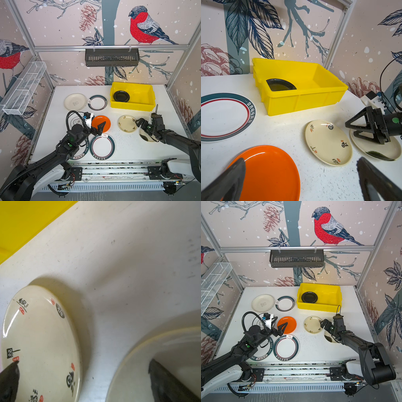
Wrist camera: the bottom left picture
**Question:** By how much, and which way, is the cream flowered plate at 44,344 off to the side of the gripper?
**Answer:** Roughly 5 cm left for the cream flowered plate at 44,344.

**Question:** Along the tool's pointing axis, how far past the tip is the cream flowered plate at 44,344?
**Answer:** Roughly 6 cm.

